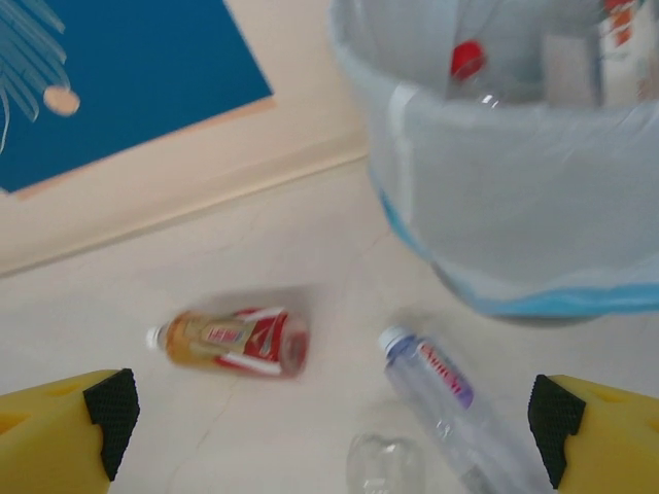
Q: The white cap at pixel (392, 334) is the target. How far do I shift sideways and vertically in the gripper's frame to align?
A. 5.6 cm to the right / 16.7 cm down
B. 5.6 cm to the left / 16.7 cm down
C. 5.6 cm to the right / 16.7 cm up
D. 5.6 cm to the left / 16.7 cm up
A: A
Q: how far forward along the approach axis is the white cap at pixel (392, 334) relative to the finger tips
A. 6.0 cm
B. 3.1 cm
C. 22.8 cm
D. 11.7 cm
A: C
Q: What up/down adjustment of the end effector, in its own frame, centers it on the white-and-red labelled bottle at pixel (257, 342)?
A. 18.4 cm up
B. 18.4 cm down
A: B
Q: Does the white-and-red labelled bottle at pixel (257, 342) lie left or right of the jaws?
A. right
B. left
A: B
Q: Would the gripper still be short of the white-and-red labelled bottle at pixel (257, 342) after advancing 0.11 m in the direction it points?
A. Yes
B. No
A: A
